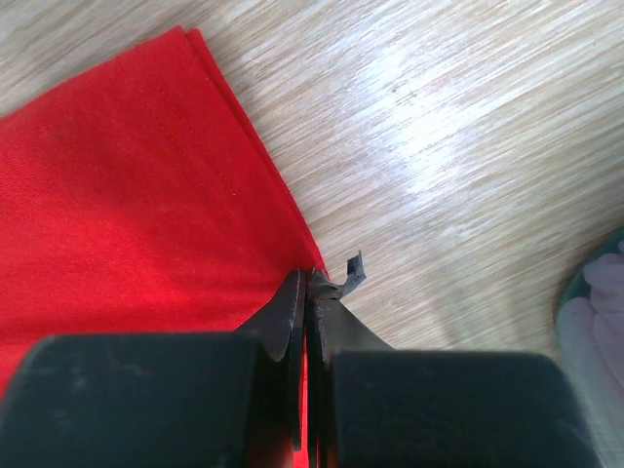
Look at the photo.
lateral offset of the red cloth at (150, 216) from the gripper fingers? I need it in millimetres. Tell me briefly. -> Probably 54 millimetres left.
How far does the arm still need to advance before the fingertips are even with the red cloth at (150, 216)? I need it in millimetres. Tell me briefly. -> Approximately 8 millimetres.
